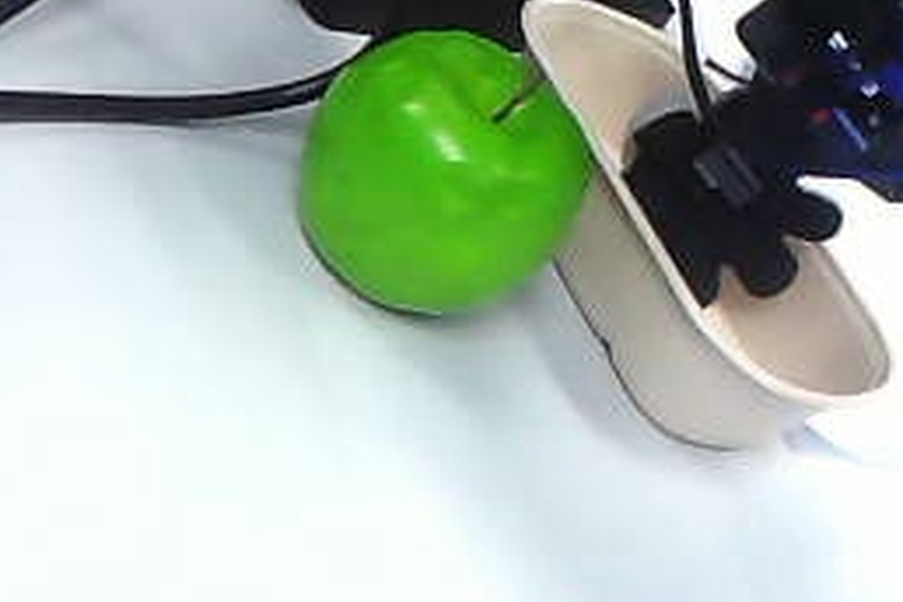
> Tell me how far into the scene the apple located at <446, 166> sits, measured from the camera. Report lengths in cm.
Maybe 43.2 centimeters.
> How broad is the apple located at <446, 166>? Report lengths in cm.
About 8.1 centimeters across.
